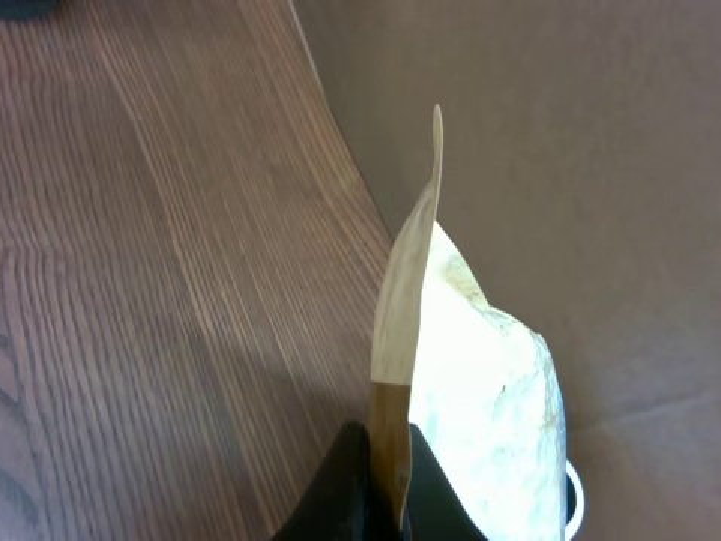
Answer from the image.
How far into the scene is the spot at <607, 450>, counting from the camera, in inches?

Roughly 10.7 inches.

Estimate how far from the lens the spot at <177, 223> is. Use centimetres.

32.5 centimetres or so.

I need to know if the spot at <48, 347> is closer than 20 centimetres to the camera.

no

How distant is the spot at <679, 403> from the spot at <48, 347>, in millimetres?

Roughly 323 millimetres in a straight line.

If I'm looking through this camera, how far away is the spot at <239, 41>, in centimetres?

Roughly 43.7 centimetres from the viewpoint.

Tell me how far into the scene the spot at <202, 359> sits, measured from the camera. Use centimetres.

Roughly 28.9 centimetres.

